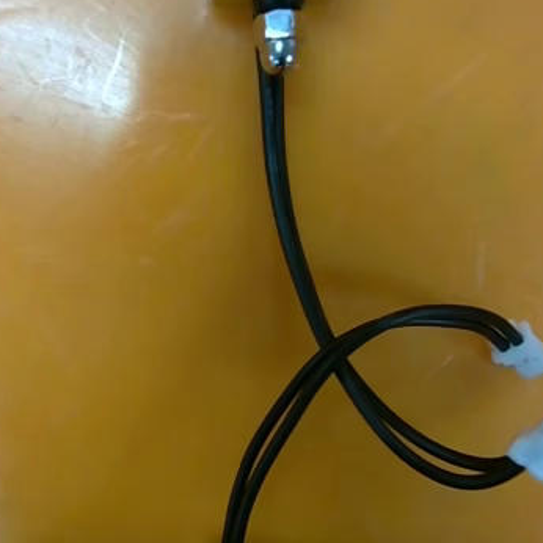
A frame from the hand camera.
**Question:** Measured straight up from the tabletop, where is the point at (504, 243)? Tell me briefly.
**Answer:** It's 0.0 cm up.

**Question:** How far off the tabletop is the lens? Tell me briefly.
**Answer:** It's 8.6 cm up.

